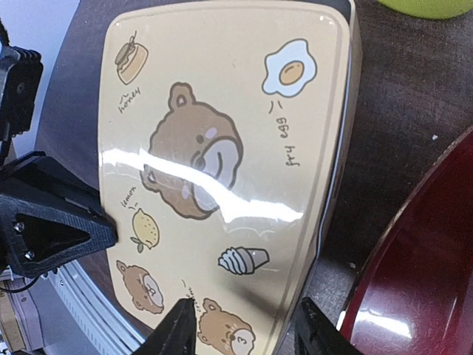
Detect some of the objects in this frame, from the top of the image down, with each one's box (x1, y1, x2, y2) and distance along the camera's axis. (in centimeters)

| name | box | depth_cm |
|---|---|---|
| beige bear-print box | [99, 1, 361, 355] | 9.2 |
| dark red bowl | [340, 127, 473, 355] | 11.1 |

